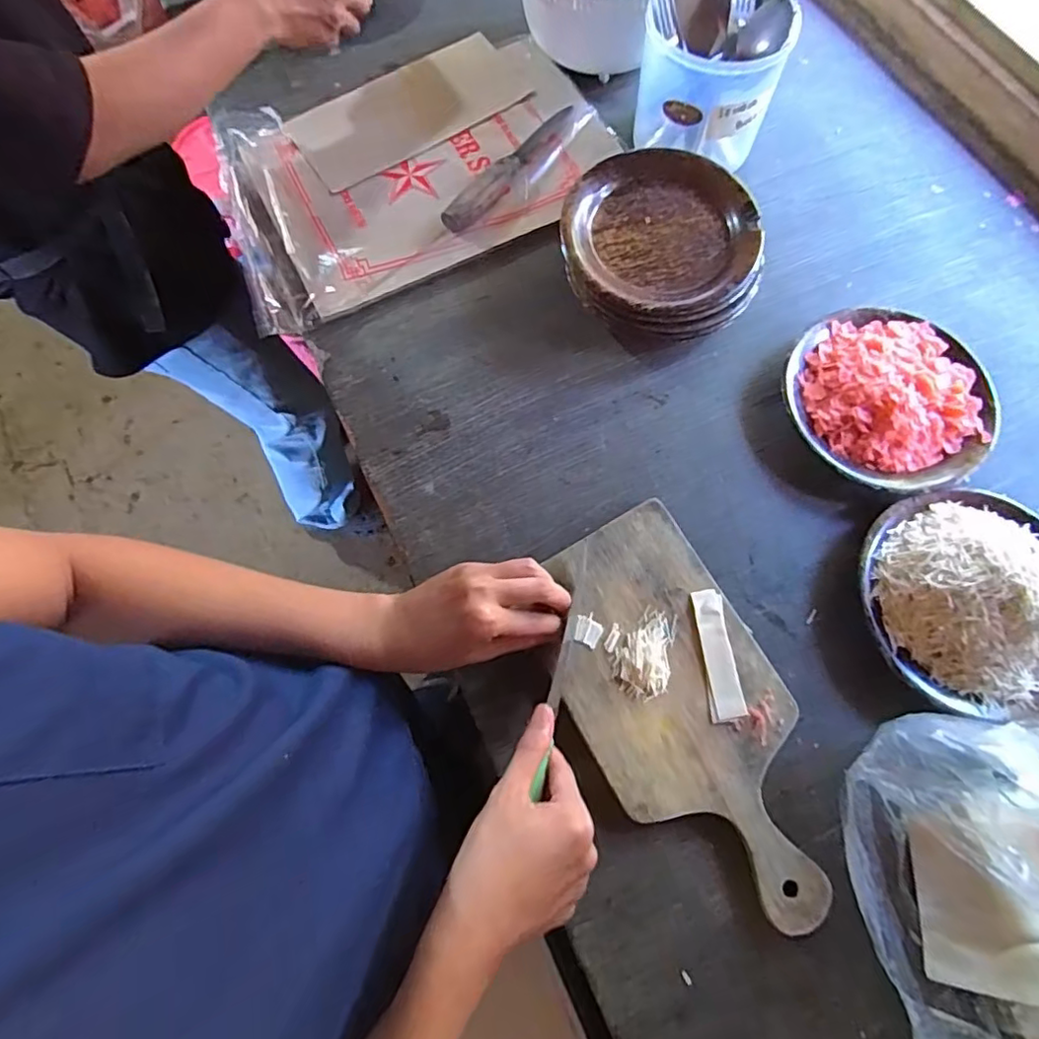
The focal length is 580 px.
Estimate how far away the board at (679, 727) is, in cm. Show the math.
Edge pixels: (578, 542), (815, 931)
Actual size: about 36.1 cm
Apparent size = sqrt((815 - 578)^2 + (931 - 542)^2) = 456 px
Distance = focal length * actual size / apparent size = 580 * 36.1 / 456 = 45.9 cm
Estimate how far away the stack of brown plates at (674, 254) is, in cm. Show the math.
Edge pixels: (560, 243), (765, 243)
Actual size: about 20.4 cm
Apparent size = 765 - 560 = 205 px
Distance = focal length * actual size / apparent size = 580 * 20.4 / 205 = 57.7 cm
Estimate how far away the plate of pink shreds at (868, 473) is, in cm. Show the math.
Edge pixels: (784, 398), (998, 398)
Actual size: about 19.8 cm
Apparent size = 998 - 784 = 214 px
Distance = focal length * actual size / apparent size = 580 * 19.8 / 214 = 53.7 cm
